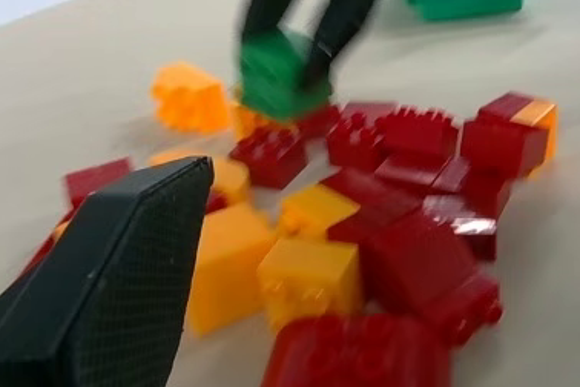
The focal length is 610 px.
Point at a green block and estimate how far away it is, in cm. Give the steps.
Pixel: (273, 57)
Edge pixels: (282, 32), (287, 120)
Apparent size = √((287 - 282)² + (120 - 32)²) = 88 px
Actual size ≈ 4.7 cm
Distance = focal length × actual size / apparent size = 610 × 4.7 / 88 = 32.6 cm
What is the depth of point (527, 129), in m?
0.286
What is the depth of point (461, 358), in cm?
20.1
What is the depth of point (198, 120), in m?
0.387
